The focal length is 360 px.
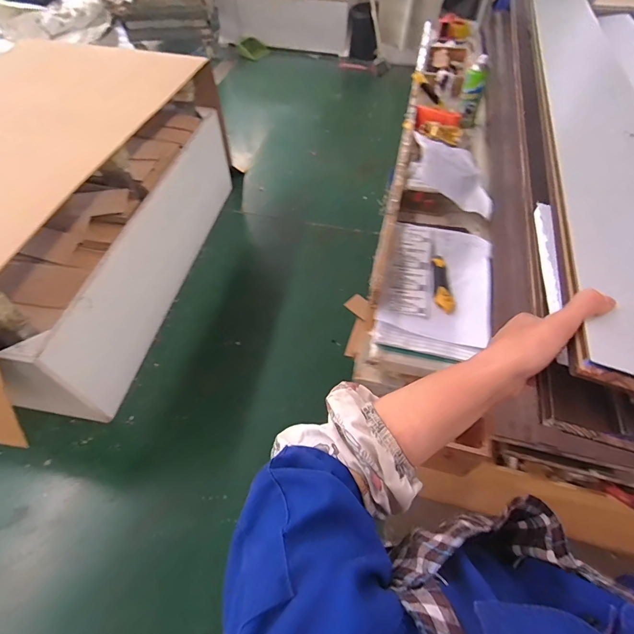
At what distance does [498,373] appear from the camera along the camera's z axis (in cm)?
29.4

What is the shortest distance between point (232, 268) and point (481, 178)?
1385 mm

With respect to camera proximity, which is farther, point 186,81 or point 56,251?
point 186,81

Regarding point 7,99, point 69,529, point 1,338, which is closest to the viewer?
point 1,338

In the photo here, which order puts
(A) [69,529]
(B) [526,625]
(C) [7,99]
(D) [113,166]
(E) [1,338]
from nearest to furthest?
(B) [526,625] → (E) [1,338] → (A) [69,529] → (D) [113,166] → (C) [7,99]

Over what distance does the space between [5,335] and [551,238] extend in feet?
4.545

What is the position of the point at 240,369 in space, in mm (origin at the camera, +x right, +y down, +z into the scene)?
(-380, 259, 1791)

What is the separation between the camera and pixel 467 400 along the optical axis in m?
0.297

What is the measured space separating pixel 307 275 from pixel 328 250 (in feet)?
0.610

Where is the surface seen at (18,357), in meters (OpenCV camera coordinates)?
(-0.878, 0.118, 1.060)

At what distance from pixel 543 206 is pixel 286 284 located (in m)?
1.651

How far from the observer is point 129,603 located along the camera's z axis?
48.87 inches

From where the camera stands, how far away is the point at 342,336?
1736 millimetres

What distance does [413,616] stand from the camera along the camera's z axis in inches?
7.12

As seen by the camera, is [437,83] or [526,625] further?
[437,83]

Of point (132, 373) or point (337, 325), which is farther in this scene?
point (337, 325)

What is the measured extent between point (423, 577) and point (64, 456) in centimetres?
158.7

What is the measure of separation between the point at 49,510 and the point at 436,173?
5.505ft

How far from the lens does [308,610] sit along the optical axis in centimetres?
17.3

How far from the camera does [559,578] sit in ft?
0.864

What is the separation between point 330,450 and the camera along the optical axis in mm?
302

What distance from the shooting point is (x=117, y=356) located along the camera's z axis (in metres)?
1.441

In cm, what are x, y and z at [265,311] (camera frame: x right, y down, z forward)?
(-28.1, -2.8, 198.1)
